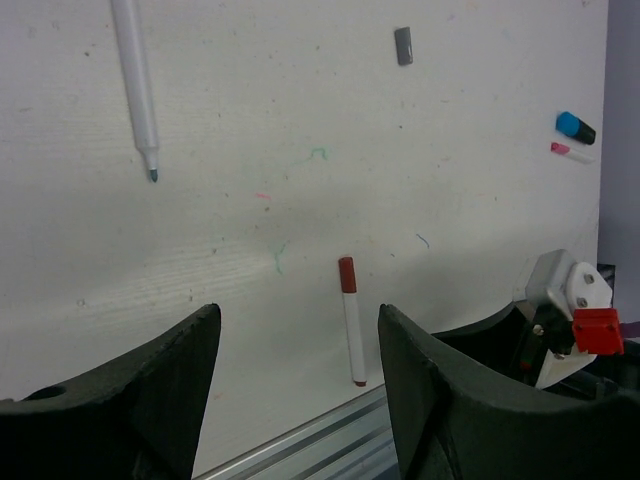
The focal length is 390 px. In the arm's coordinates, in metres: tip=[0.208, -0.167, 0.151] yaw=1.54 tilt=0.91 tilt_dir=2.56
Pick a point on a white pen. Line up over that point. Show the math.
White pen: at (143, 132)
Going straight down, the gripper lands at: (193, 259)
Gap right in the image ≈ -0.030 m
Gap up in the image ≈ 0.082 m
Image right, in the arm's axes = (cos(yaw), sin(yaw)) = (cos(1.54), sin(1.54)) = (0.031, 1.000)
Image up, in the arm's axes = (-sin(yaw), cos(yaw)) = (-1.000, 0.031)
Move = gap right × image right + gap up × image up = -0.030 × (0.031, 1.000) + 0.082 × (-1.000, 0.031) = (-0.083, -0.027) m
Target = tip + move = (0.208, -0.167) + (-0.083, -0.027) = (0.125, -0.194) m
Distance to move = √((-0.083)² + (-0.027)²) = 0.087 m
Lined up before moving (within 0.02 m)? 0.087 ≥ 0.02, so no
